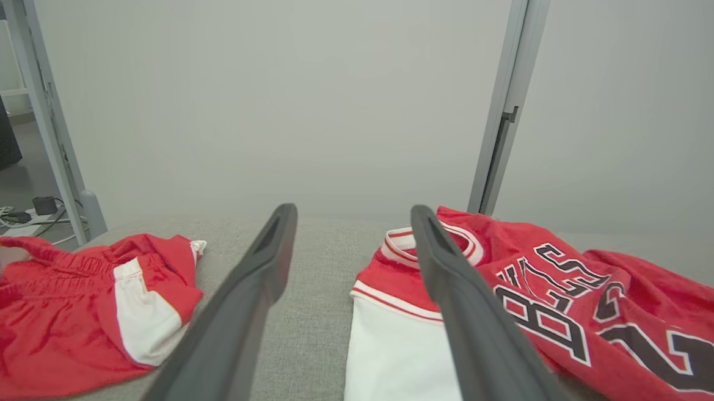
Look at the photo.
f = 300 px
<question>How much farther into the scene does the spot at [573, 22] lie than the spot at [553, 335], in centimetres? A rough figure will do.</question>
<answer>about 32 cm</answer>
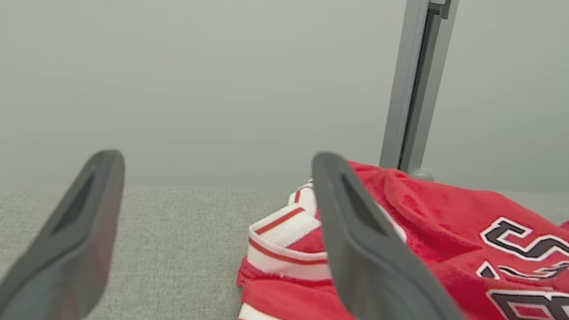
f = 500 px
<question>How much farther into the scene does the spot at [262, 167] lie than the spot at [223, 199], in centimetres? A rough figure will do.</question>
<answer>about 31 cm</answer>
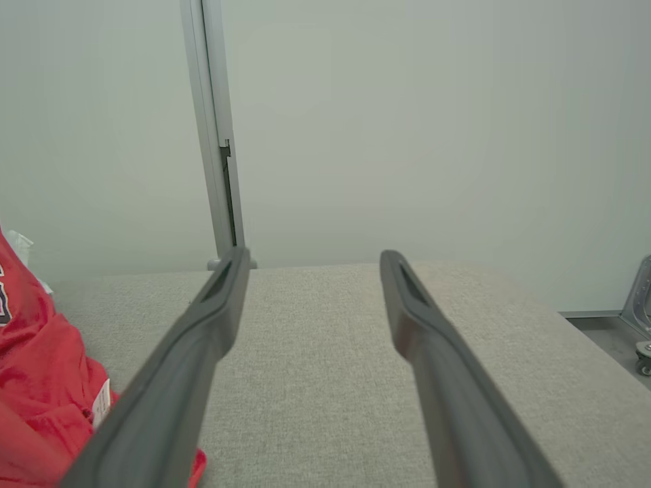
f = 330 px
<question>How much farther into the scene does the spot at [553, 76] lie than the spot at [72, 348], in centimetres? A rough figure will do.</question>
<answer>about 36 cm</answer>
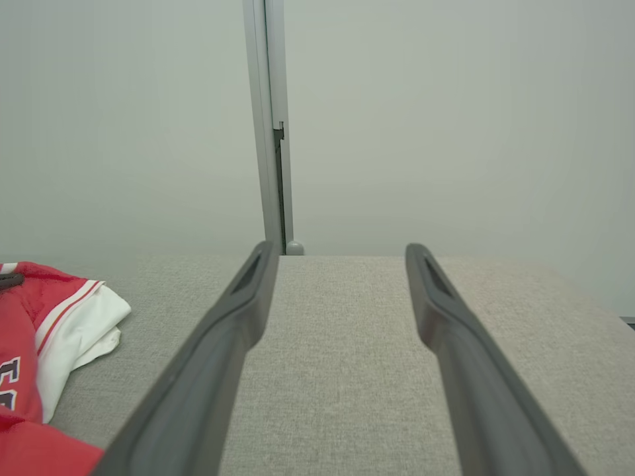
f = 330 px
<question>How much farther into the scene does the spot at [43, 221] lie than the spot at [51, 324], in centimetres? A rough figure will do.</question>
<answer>about 48 cm</answer>
